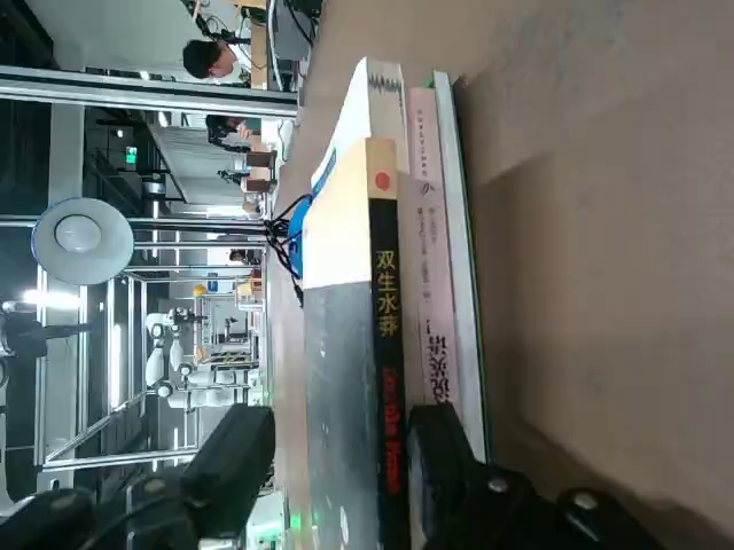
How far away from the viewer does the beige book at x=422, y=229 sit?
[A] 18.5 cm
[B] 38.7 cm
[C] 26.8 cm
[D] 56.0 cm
A
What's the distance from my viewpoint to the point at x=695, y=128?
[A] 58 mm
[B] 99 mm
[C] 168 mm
B
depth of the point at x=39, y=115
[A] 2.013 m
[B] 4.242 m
B
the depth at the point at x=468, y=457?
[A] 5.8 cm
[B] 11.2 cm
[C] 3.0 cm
B
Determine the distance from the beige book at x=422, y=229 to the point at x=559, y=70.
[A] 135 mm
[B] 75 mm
B
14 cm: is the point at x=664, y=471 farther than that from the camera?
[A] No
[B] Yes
A
